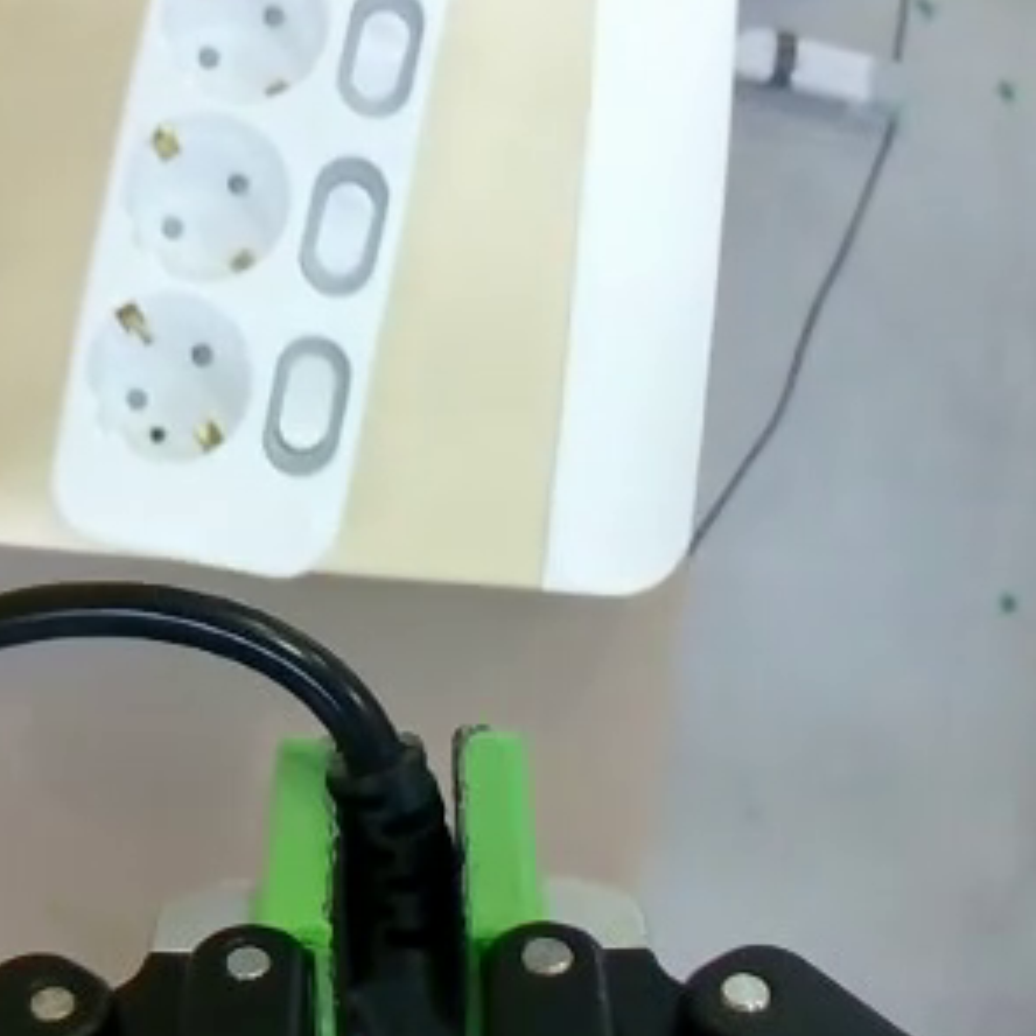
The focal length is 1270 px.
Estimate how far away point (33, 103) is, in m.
0.318
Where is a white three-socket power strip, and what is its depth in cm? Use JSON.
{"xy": [267, 236], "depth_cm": 28.8}
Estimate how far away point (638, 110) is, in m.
0.336
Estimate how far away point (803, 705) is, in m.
1.396
